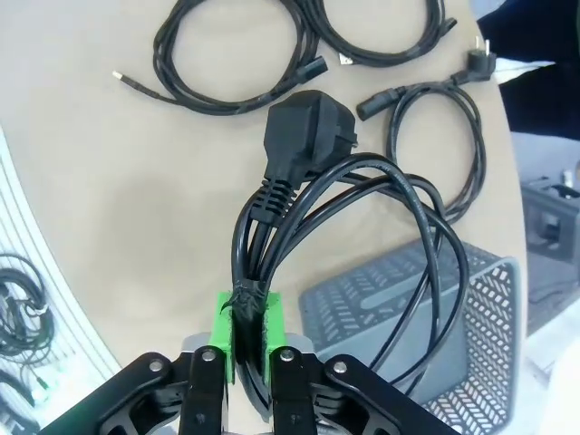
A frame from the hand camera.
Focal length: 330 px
1. Does the surface at (253,354) or the surface at (147,269) sit farther from the camera? Tell me briefly.
The surface at (147,269), I'd say.
2. Does the surface at (563,214) or the surface at (168,91) sit farther from the camera? Tell me briefly.
The surface at (563,214), I'd say.
3. Does the surface at (529,95) or the surface at (550,356) sit farther from the camera? Tell me briefly.
The surface at (550,356), I'd say.
4. Please give distance of the surface at (253,354) from the surface at (147,269). In metres, please. Tell me briefly.
Roughly 0.262 m in a straight line.
5. Estimate the true distance between the surface at (550,356) and the surface at (81,299). In metres, please. Tell me briefly.
Somewhere around 2.128 m.
6. What depth would a depth sensor at the camera report for the surface at (81,299)? In metres, please. Tell me briefly.
I'd estimate 0.350 m.
